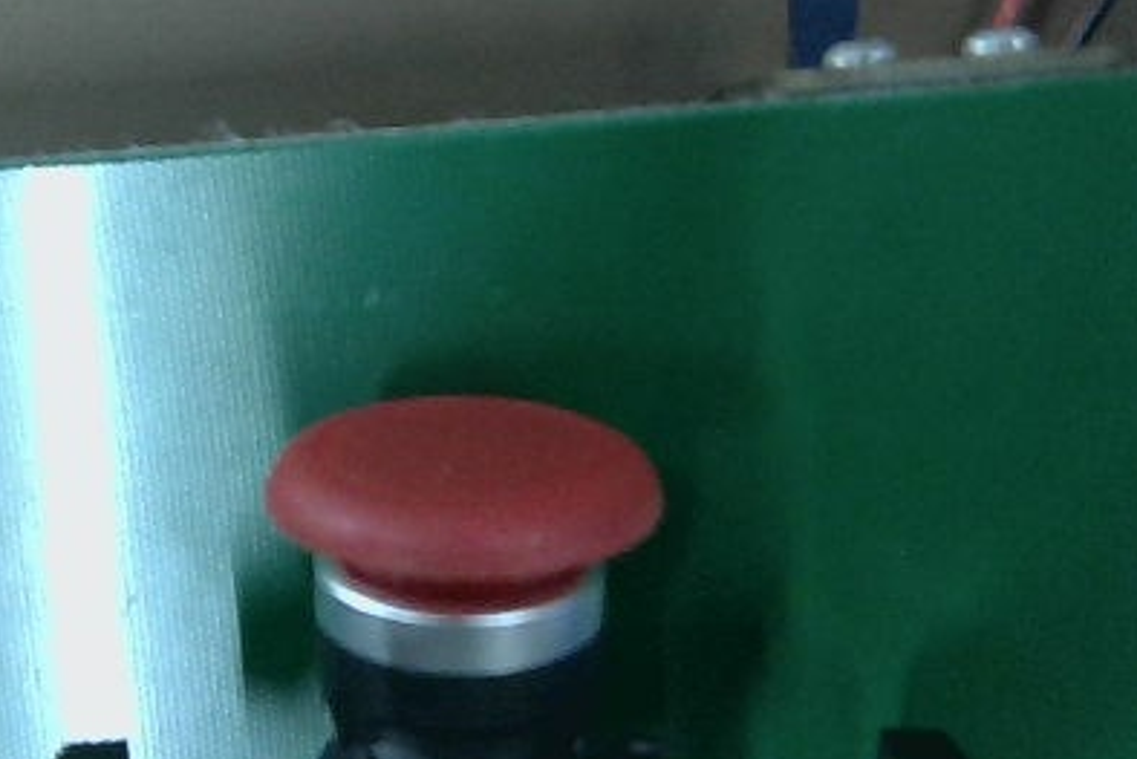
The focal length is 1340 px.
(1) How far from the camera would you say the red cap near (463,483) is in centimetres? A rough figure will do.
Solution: 13 centimeters
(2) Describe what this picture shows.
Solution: A red mushroom-shaped push button with a silvery ring and a dark base stands in front of a shiny panel, with a bright glare on the left and bits of wire at the top right.
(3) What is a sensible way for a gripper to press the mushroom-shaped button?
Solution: Push straight onto its broad top
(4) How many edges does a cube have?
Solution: Twelve edges
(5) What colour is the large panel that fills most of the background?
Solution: The panel is green.
